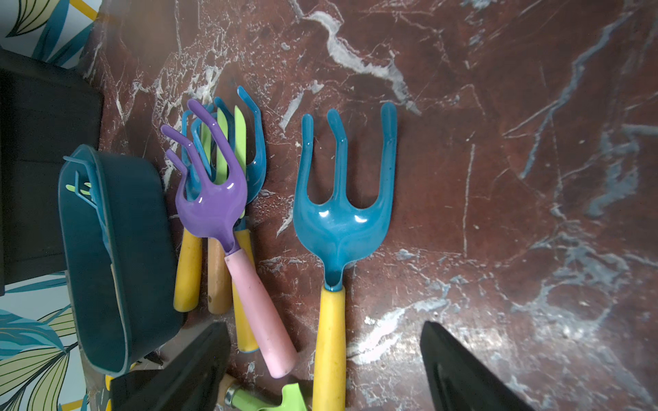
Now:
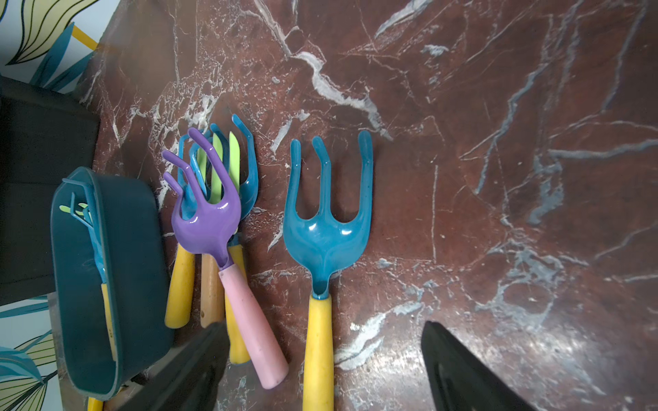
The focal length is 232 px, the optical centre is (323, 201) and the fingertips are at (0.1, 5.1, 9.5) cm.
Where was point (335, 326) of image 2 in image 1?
[348, 319]
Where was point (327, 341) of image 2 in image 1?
[340, 335]
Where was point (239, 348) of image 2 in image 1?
[247, 335]
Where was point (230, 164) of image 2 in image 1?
[236, 142]
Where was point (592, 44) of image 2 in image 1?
out of view
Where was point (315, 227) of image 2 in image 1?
[329, 213]
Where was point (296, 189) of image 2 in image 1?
[308, 171]
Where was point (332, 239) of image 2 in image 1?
[347, 227]
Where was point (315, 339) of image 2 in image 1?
[326, 333]
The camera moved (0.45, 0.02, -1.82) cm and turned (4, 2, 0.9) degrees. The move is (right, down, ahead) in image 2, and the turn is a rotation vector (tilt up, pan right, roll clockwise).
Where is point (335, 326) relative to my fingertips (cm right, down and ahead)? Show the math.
Same point in image 1: (348, 319)
Lens distortion: small, but non-square pixels can throw off triangulation
Depth by eye ~ 19.3 cm
Right of the camera ~ 1.0 cm
Down from the camera ~ 9.7 cm
From the fingertips = (right, down, depth) - fingertips = (1.0, 9.7, 19.3) - (0.1, 5.1, 9.5) = (0.9, 4.6, 9.8) cm
Between the fingers? no
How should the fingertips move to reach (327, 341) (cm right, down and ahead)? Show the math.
Same point in image 1: (340, 335)
Lens distortion: small
With the camera's turn undone = (340, 335) rotated by (-4, -2, -0.9) degrees = (335, 357)
Disparity in y = 357 - 341 = 16 px
Pixels from centre = 357 - 201 = 156 px
Depth = (focal length * move down - pixels from centre * move ahead) / disparity = (232 * 0.02 - 156 * (-1.82)) / 16 = (4.64 - (-283.92)) / 16 = 288.56 / 16 = 18.0 cm
Right of the camera ~ 0.4 cm
Down from the camera ~ 10.1 cm
From the fingertips = (right, down, depth) - fingertips = (0.4, 10.1, 18.0) - (0.1, 5.1, 9.5) = (0.3, 5.0, 8.5) cm
Between the fingers? no
